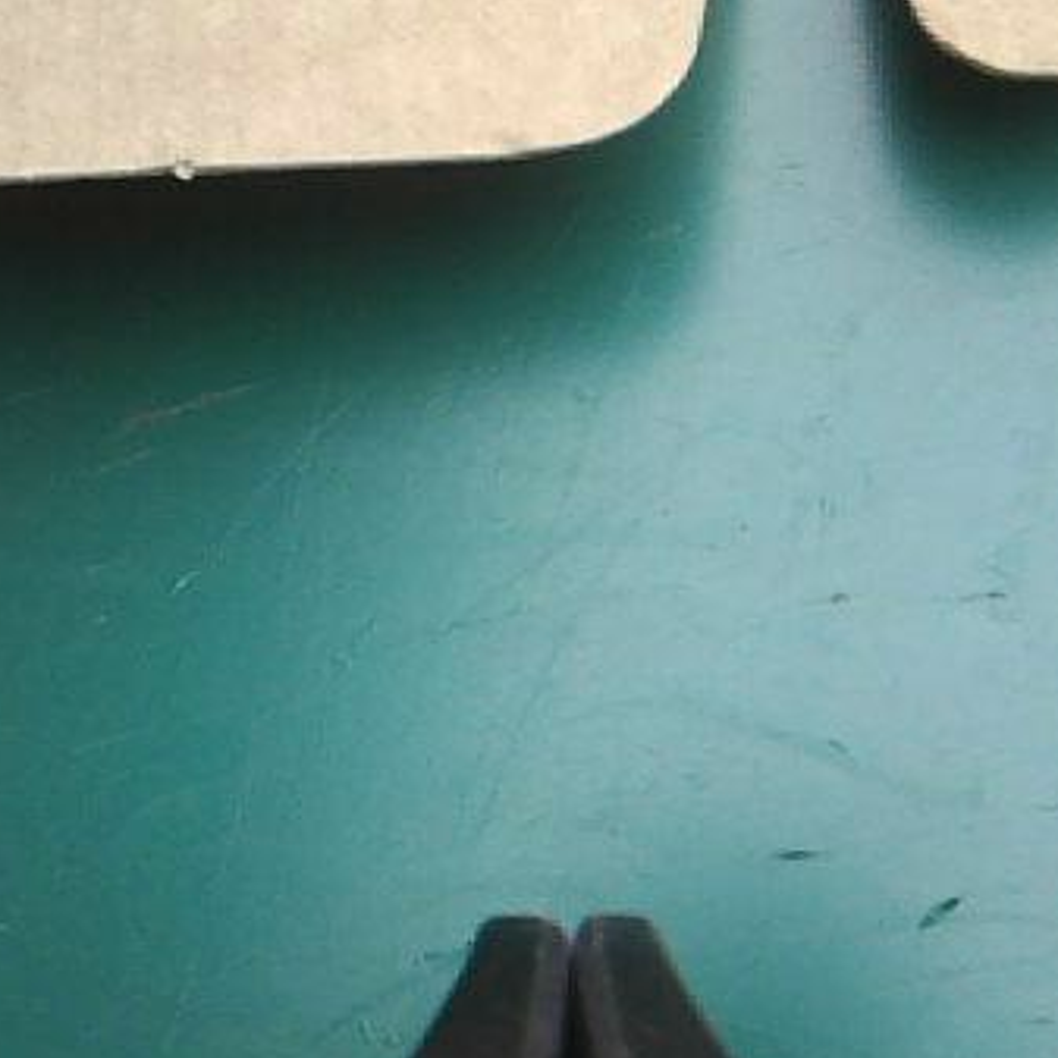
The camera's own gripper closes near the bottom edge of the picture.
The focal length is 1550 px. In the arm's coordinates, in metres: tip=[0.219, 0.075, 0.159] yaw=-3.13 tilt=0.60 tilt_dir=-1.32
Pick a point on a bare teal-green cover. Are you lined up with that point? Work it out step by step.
Bare teal-green cover: pixel (962, 569)
Going straight down, the gripper lands at: (651, 1008)
Error right in the picture ~ 0.041 m
Error up in the picture ~ 0.057 m
Picture right, in the arm's axes = (cos(yaw), sin(yaw)) = (cos(-3.13), sin(-3.13)) = (-1.000, -0.012)
Picture up, in the arm's axes = (-sin(yaw), cos(yaw)) = (0.012, -1.000)
Move = error right * picture right + error up * picture up = 0.041 * (-1.000, -0.012) + 0.057 * (0.012, -1.000) = (-0.040, -0.057) m
Target = tip + move = (0.219, 0.075) + (-0.040, -0.057) = (0.179, 0.018) m
Length of the move = sqrt((-0.040)**2 + (-0.057)**2) = 0.070 m
Lined up (within 0.02 m)? 0.070 >= 0.02, so no
